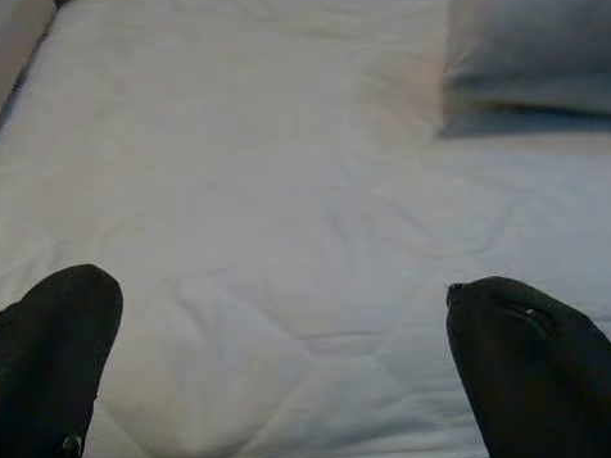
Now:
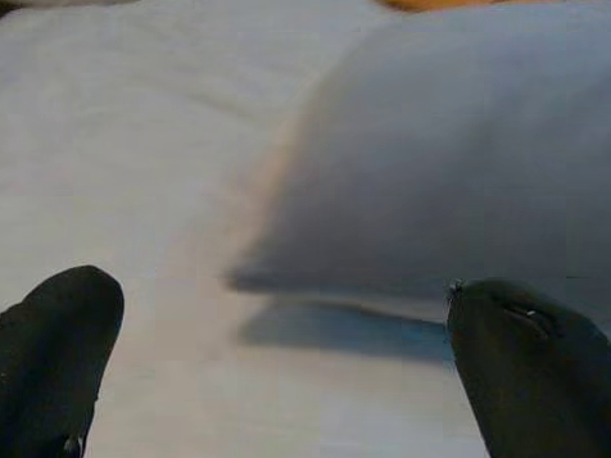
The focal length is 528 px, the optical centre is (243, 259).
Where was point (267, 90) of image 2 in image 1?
[353, 24]
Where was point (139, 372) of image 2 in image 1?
[384, 163]
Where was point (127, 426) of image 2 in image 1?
[396, 185]
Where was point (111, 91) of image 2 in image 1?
[222, 39]
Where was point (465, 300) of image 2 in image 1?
on the gripper
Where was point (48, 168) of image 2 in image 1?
[215, 85]
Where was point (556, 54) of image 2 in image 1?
out of view
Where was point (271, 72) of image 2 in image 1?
[347, 14]
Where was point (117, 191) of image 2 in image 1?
[284, 89]
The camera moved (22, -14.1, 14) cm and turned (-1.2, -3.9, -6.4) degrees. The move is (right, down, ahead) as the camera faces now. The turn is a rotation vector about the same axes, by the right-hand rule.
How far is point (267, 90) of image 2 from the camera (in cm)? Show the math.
Same point in image 1: (353, 24)
Lens distortion: small
Corrected for the turn = (353, 24) rotated by (1.2, 3.9, 6.4) degrees = (419, 22)
Disparity in x = 419 - 267 = 152 px
Pixels from centre = 419 - 243 = 176 px
Depth = (focal length · move right - pixels from centre · move ahead) / disparity = (528 · 22 - 176 · 14) / 152 = (11616 - 2464) / 152 = 9152 / 152 = 60.2 cm
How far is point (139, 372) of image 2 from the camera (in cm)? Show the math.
Same point in image 1: (384, 163)
Lens distortion: small
Corrected for the turn = (384, 163) rotated by (1.2, 3.9, 6.4) degrees = (435, 168)
Disparity in x = 435 - 139 = 296 px
Pixels from centre = 435 - 243 = 192 px
Depth = (focal length · move right - pixels from centre · move ahead) / disparity = (528 · 22 - 192 · 14) / 296 = (11616 - 2688) / 296 = 8928 / 296 = 30.2 cm
